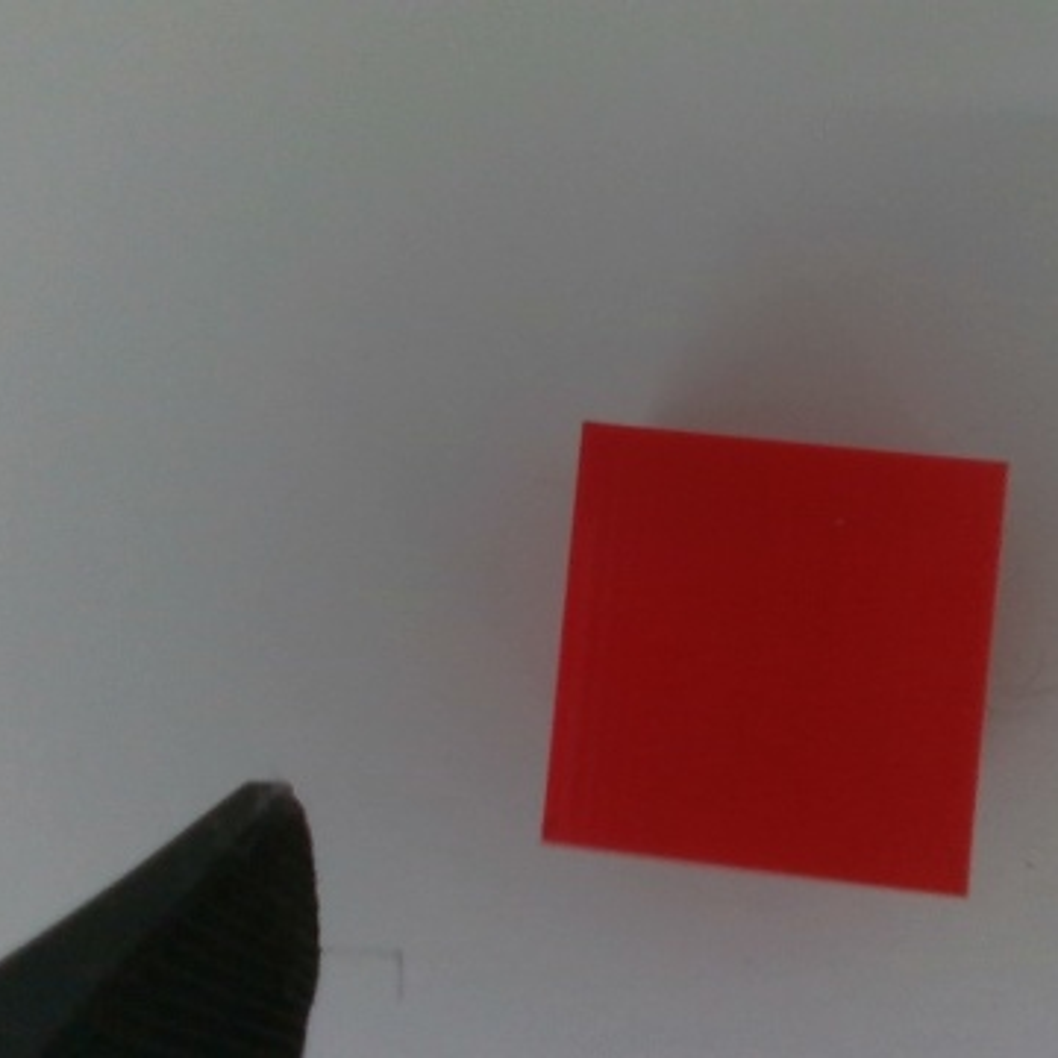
The red cube has a width of 5.0 cm.
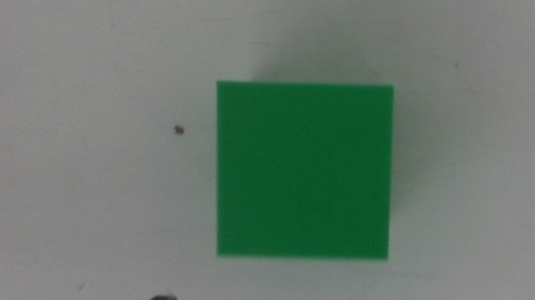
The green cube has a width of 5.0 cm.
